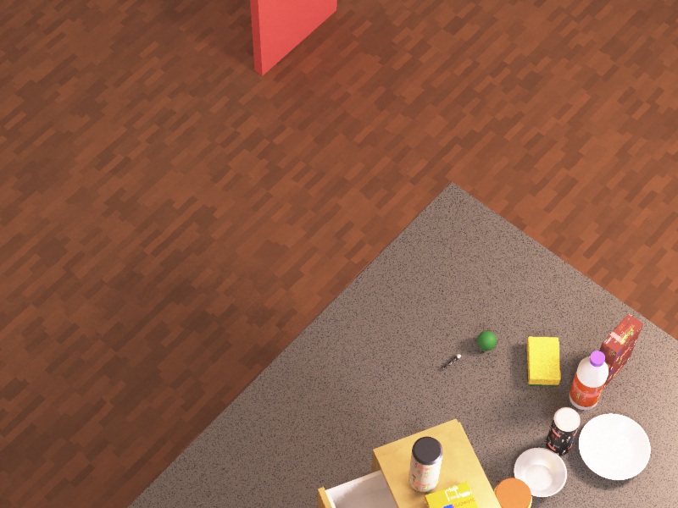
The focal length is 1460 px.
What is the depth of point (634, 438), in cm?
304.7
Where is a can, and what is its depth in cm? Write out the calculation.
Position in the image: (425, 464)
Opposite edges: (410, 462), (440, 466)
Span in the image = √((440 - 410)² + (466 - 462)²) = 30 px
Real span ≈ 5.2 cm
Depth = focal length · real span / span in the image = 1460 · 5.2 / 30 = 253.1 cm
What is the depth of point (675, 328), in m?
3.930
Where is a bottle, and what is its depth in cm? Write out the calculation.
Position in the image: (589, 381)
Opposite edges: (575, 375), (603, 385)
Span in the image = √((603 - 575)² + (385 - 375)²) = 30 px
Real span ≈ 6.0 cm
Depth = focal length · real span / span in the image = 1460 · 6.0 / 30 = 292.0 cm
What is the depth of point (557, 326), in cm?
319.2
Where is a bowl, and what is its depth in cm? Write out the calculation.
Position in the image: (541, 472)
Opposite edges: (523, 452), (558, 489)
Span in the image = √((558 - 523)² + (489 - 452)²) = 51 px
Real span ≈ 10.4 cm
Depth = focal length · real span / span in the image = 1460 · 10.4 / 51 = 297.7 cm
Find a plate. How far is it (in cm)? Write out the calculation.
Position in the image: (614, 446)
Opposite edges: (579, 447), (649, 447)
Span in the image = 649 - 579 = 70 px
Real span ≈ 14.6 cm
Depth = focal length · real span / span in the image = 1460 · 14.6 / 70 = 304.5 cm
